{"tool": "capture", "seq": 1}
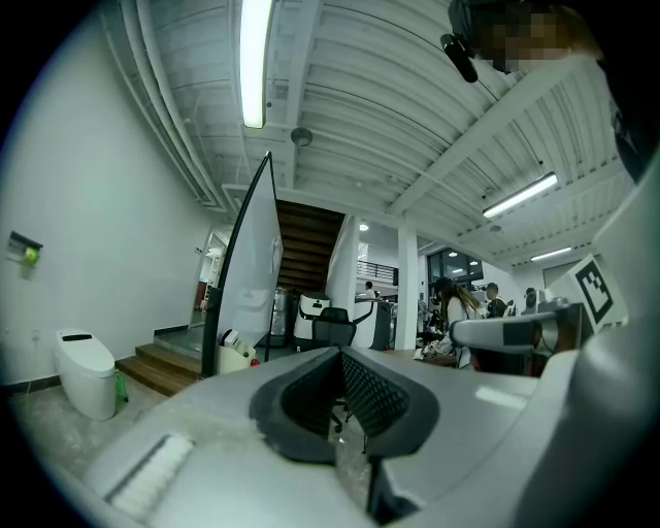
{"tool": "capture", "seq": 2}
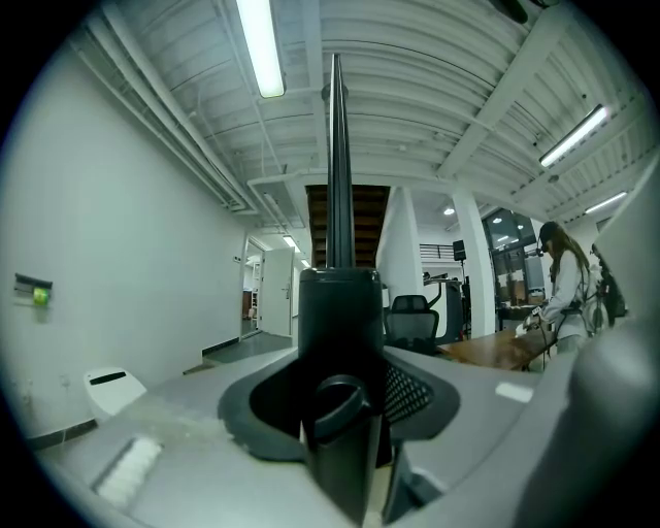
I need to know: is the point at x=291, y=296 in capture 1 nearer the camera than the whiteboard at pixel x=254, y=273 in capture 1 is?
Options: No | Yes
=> No
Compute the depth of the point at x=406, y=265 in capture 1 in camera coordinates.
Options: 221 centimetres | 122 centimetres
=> 221 centimetres
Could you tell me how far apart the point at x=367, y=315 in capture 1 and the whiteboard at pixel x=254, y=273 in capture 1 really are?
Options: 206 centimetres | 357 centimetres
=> 206 centimetres
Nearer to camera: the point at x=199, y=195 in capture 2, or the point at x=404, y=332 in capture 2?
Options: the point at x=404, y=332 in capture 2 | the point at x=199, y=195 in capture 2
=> the point at x=404, y=332 in capture 2
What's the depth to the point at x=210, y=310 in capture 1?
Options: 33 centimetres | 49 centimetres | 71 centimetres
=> 33 centimetres
